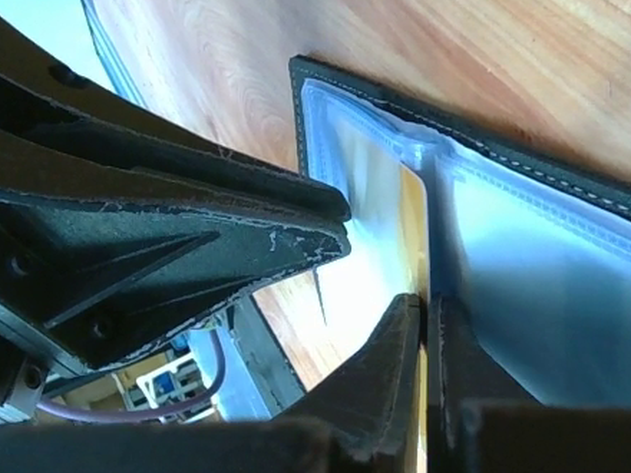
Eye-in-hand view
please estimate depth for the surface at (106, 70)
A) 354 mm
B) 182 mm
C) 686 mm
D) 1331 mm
C) 686 mm
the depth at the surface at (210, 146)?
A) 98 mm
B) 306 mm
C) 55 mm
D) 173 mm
D) 173 mm
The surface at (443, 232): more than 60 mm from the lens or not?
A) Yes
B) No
A) Yes
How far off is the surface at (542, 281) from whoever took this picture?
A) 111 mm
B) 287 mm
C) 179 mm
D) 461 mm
A) 111 mm
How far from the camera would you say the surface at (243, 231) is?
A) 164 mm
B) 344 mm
A) 164 mm
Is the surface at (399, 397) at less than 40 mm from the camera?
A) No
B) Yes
A) No
